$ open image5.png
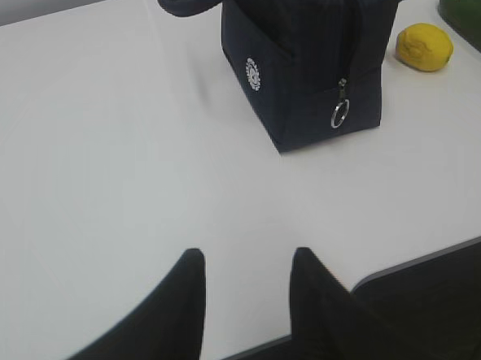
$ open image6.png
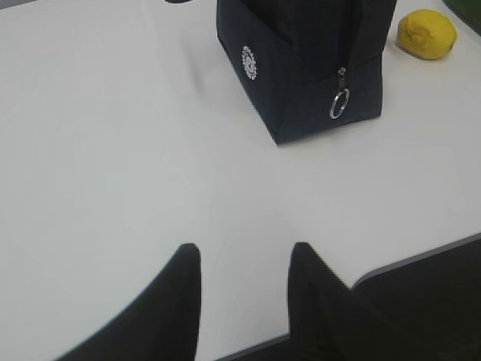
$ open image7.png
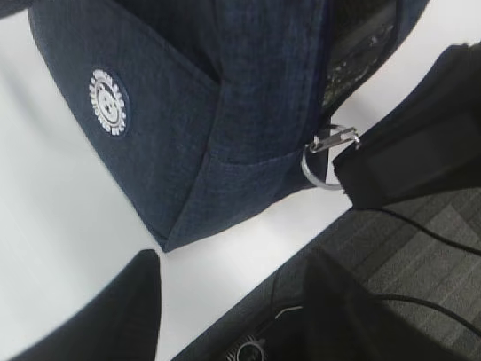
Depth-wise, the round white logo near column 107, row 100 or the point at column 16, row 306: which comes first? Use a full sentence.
Checking the round white logo near column 107, row 100 against the point at column 16, row 306, the one with less depth is the round white logo near column 107, row 100.
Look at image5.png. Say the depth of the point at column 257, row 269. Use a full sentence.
Looking through the camera, the point at column 257, row 269 is about 37.1cm away.
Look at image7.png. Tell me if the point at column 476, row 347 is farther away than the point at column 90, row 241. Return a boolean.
True
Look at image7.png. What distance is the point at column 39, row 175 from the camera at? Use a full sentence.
The estimated depth of the point at column 39, row 175 from the camera is 30.3cm.
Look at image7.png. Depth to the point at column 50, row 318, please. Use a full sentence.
The camera is separated from the point at column 50, row 318 by 27.6cm.
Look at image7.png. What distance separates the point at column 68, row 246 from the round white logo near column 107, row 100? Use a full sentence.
distance from the point at column 68, row 246 to the round white logo near column 107, row 100 is roughly 11.6cm
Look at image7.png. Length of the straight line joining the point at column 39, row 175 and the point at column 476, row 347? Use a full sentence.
From the point at column 39, row 175 to the point at column 476, row 347 it is 124.1cm.
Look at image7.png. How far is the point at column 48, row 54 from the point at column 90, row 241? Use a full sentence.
Measured in 3D, the distance from the point at column 48, row 54 to the point at column 90, row 241 is 12.5cm.
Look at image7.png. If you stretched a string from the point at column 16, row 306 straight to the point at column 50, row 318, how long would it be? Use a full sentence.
The real-world distance between the point at column 16, row 306 and the point at column 50, row 318 is approximately 2.2cm.
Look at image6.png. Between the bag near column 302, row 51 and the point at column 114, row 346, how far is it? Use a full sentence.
The point at column 114, row 346 and the bag near column 302, row 51 sit about 32.6cm from each other.
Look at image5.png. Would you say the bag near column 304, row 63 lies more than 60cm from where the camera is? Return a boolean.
False
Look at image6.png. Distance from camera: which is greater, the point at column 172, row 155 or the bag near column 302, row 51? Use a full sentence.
Of the two, the point at column 172, row 155 and the bag near column 302, row 51, the farther is the point at column 172, row 155.
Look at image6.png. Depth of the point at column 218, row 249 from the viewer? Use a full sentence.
The point at column 218, row 249 is at a depth of 38.4cm.
